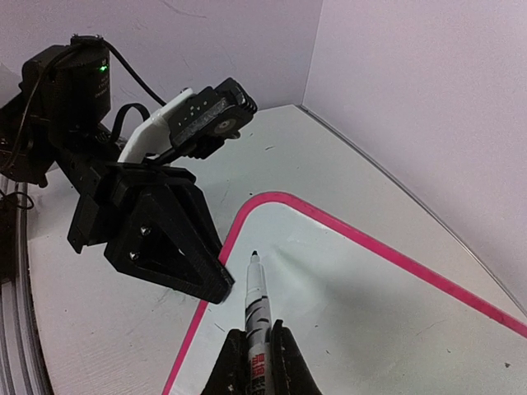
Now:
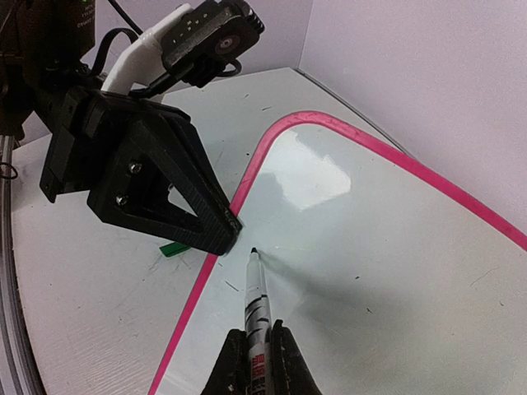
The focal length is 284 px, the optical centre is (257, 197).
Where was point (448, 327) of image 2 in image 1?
[405, 363]
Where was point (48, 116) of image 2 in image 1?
[71, 173]
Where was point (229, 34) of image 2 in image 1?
[226, 119]
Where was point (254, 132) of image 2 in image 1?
[257, 171]
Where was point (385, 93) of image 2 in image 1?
[384, 130]
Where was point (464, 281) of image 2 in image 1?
[417, 327]
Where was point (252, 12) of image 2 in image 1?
[245, 100]
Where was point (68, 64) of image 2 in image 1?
[88, 129]
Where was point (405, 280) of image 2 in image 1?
[366, 324]
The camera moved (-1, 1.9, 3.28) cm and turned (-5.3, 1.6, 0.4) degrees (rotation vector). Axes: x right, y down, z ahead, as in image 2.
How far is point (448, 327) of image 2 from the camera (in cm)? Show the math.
In image 1: (405, 363)
Lens distortion: too large to triangulate
Depth by eye ≈ 10.4 cm
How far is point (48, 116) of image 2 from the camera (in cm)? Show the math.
In image 1: (71, 173)
Lens distortion: too large to triangulate
Depth by eye ≈ 15.1 cm
